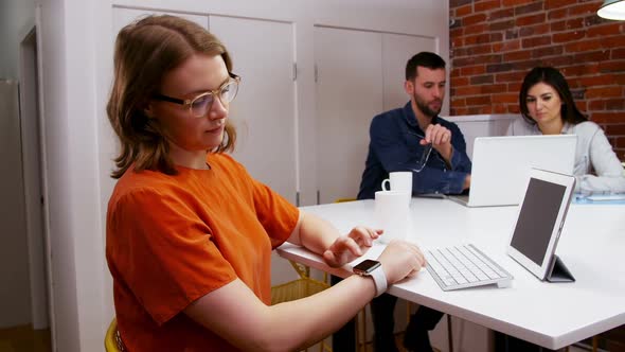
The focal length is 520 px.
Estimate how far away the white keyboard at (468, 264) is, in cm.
117.6
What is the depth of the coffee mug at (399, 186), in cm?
206.6
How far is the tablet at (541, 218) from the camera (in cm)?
123.8
